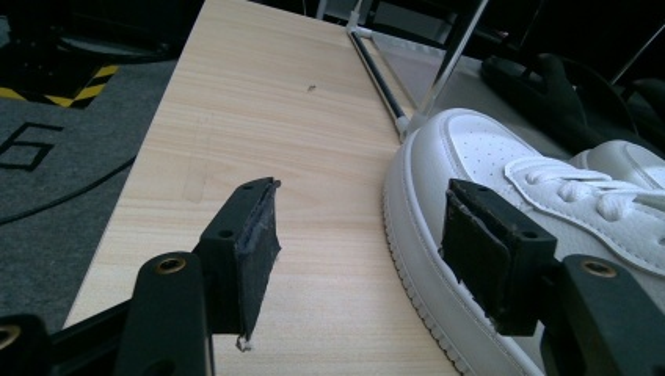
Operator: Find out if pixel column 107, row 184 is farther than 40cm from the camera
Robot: yes
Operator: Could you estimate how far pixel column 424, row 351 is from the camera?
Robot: 14.9cm from the camera.
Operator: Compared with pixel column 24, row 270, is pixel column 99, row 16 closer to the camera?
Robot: no
